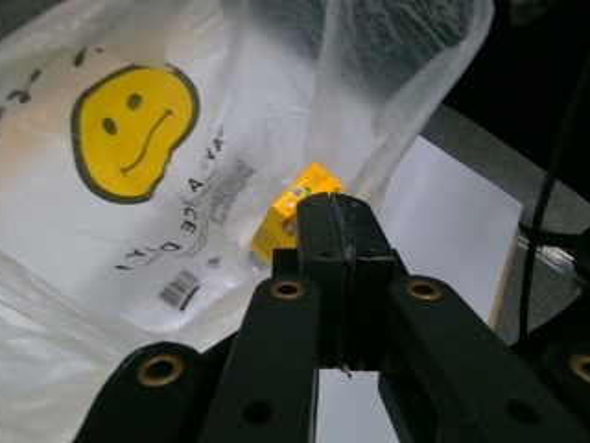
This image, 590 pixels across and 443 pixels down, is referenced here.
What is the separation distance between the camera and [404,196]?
50.3cm

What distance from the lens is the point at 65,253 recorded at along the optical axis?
0.36 m

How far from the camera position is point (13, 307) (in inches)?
13.12

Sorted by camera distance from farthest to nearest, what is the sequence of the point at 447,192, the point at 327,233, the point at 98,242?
the point at 447,192 > the point at 98,242 > the point at 327,233

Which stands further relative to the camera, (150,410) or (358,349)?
(358,349)

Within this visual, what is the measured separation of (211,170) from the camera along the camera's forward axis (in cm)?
42.2

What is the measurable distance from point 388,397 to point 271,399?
0.04 meters

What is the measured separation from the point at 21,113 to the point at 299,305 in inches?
17.18

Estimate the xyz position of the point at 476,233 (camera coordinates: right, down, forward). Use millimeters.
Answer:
(230, 15, 509)

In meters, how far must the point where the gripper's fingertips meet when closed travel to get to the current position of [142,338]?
0.30

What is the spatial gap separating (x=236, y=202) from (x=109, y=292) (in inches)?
5.94

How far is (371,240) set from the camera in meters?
0.09

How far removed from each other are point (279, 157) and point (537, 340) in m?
0.49

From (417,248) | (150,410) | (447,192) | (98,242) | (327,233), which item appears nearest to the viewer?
(150,410)

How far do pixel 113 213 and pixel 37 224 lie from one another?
0.217 feet

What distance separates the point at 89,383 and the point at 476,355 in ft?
1.15

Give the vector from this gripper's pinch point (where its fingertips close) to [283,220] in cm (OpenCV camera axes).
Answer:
(-1.8, -0.3, 21.5)

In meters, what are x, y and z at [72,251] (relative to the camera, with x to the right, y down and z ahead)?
(-0.206, 0.028, 0.366)

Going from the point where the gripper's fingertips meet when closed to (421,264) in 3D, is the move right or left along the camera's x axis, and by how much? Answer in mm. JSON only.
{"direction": "right", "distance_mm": 138}

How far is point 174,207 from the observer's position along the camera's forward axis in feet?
1.33

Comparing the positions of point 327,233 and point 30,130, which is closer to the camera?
point 327,233

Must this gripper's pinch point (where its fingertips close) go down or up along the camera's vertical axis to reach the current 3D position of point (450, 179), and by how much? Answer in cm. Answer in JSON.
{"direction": "up", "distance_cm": 5.8}

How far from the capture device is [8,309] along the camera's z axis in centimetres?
33.2

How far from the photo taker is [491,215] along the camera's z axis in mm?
530

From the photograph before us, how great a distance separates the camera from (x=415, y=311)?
6.9 centimetres

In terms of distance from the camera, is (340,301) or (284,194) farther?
(284,194)

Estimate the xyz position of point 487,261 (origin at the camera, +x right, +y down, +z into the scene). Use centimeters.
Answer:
(23.7, 4.9, 49.5)
